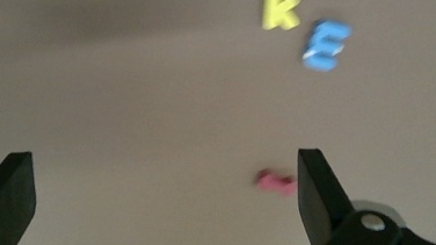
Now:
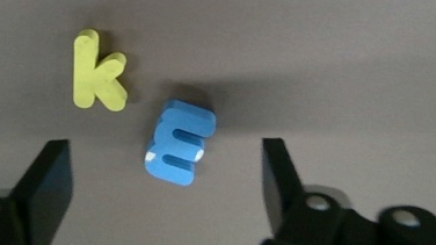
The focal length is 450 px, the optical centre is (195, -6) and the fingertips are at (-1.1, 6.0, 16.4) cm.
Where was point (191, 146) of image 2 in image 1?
[334, 46]
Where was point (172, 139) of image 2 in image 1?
[321, 44]
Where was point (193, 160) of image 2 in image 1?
[334, 55]
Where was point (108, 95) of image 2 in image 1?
[283, 21]
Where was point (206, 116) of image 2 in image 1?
[345, 27]
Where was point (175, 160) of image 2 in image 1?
[323, 56]
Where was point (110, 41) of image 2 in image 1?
out of view
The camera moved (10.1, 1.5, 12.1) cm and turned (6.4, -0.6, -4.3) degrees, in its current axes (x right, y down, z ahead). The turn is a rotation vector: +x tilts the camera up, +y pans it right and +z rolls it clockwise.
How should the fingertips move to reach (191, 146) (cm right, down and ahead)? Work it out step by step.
In image 1: (334, 46)
Lens distortion: small
Without the rotation = (334, 46) rotated by (-6.4, 0.6, 4.3) degrees = (336, 109)
Disparity in x = 336 - 191 = 145 px
Pixels from centre = 336 - 195 = 141 px
Depth = (focal length * move right - pixels from centre * move ahead) / disparity = (450 * 10.1 - 141 * 12.1) / 145 = (4545 - 1706.1) / 145 = 2838.9 / 145 = 19.6 cm
Right of the camera = (x - centre x) * depth / focal length = (191 - 195) * 19.6 / 450 = -0.2 cm
Down from the camera = (y - centre y) * depth / focal length = (146 - (-6)) * 19.6 / 450 = 6.6 cm
Offset = (right, down, depth) - fingertips = (-0.2, 6.6, 19.6) - (-1.1, 6.0, 16.4) = (0.9, 0.6, 3.2) cm
Would the fingertips close on that exact spot? no
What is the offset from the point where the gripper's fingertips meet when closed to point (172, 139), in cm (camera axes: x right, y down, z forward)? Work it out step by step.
In image 1: (321, 44)
Lens distortion: small
Without the rotation = (321, 44) rotated by (-6.4, 0.6, 4.3) degrees = (323, 106)
Disparity in x = 323 - 172 = 151 px
Pixels from centre = 323 - 195 = 128 px
Depth = (focal length * move right - pixels from centre * move ahead) / disparity = (450 * 10.1 - 128 * 12.1) / 151 = (4545 - 1548.8) / 151 = 2996.2 / 151 = 19.8 cm
Right of the camera = (x - centre x) * depth / focal length = (172 - 195) * 19.8 / 450 = -1.0 cm
Down from the camera = (y - centre y) * depth / focal length = (139 - (-6)) * 19.8 / 450 = 6.4 cm
Offset = (right, down, depth) - fingertips = (-1.0, 6.4, 19.8) - (-1.1, 6.0, 16.4) = (0.1, 0.4, 3.4) cm
Would the fingertips close on that exact spot? no
